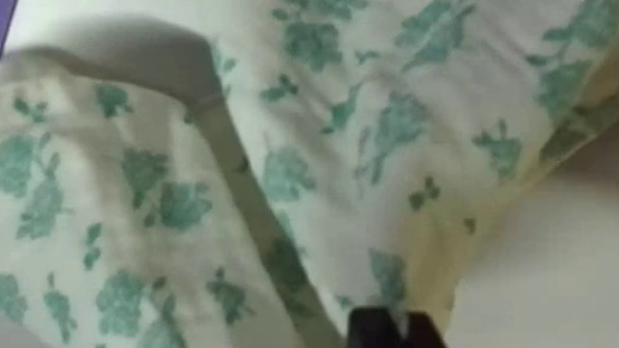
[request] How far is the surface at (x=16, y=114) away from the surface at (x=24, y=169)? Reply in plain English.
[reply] Estimated: 1.7cm.
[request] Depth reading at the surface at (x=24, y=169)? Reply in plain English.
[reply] It's 23.0cm away.
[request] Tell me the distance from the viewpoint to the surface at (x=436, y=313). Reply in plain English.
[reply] Roughly 17.1cm.
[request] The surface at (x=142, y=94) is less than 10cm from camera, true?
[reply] no
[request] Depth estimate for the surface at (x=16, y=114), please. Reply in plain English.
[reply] I'd say 23.7cm.
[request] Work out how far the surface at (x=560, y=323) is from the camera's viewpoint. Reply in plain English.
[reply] It's 29.2cm away.
